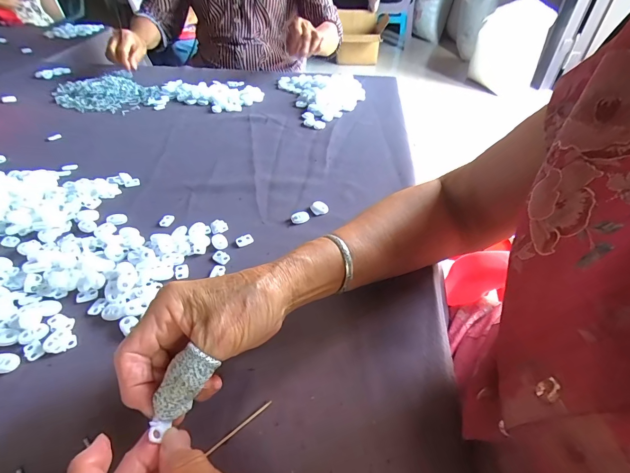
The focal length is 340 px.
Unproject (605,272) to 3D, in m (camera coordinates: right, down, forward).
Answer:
(0.141, 0.017, 0.166)

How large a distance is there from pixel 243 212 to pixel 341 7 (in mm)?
2494

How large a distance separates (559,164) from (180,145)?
0.506 m

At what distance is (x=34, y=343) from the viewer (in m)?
0.296

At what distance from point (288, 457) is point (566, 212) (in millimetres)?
244

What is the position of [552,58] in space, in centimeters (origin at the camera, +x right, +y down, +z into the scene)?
(140.1, -105.2, 201.8)

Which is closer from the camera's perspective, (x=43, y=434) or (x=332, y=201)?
(x=43, y=434)

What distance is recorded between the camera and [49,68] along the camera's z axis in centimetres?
78.5

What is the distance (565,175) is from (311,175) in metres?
0.328

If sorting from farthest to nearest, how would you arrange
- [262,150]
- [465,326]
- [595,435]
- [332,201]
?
[262,150]
[332,201]
[465,326]
[595,435]

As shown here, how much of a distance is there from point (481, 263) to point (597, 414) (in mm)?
274

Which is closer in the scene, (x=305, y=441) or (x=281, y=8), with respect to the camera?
(x=305, y=441)

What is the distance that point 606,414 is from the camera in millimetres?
151

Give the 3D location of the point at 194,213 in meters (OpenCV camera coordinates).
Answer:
(-0.149, -0.028, 0.423)

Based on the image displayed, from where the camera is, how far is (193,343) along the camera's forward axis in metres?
0.211

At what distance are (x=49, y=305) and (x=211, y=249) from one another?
0.156m

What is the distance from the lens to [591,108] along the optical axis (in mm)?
200

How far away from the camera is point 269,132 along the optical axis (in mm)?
594

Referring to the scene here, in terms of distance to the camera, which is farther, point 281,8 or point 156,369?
point 281,8

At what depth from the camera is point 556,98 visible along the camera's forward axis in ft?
0.807

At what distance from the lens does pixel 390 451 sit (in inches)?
9.57

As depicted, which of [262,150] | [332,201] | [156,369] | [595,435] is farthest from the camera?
[262,150]

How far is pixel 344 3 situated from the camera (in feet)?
7.809
